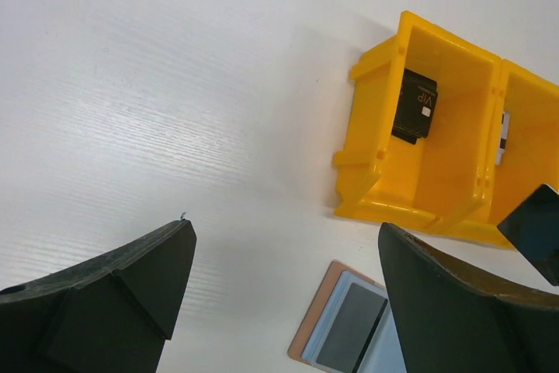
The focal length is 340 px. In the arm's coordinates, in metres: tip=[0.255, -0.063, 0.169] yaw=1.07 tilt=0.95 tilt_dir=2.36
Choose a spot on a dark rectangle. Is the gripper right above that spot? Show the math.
Dark rectangle: at (355, 318)
Spot straight below the gripper: (226, 208)
Gap right in the image: about 0.132 m
Gap up in the image: about -0.114 m
Image right, in the arm's axes = (cos(yaw), sin(yaw)) = (cos(1.07), sin(1.07)) = (0.480, 0.877)
Image up, in the arm's axes = (-sin(yaw), cos(yaw)) = (-0.877, 0.480)
Move = gap right * image right + gap up * image up = 0.132 * (0.480, 0.877) + (-0.114) * (-0.877, 0.480) = (0.163, 0.061) m
Goal = tip + move = (0.255, -0.063) + (0.163, 0.061) = (0.418, -0.002) m
Distance to move = sqrt(0.163^2 + 0.061^2) = 0.174 m
Lined up (within 0.02 m)? 0.174 >= 0.02, so no
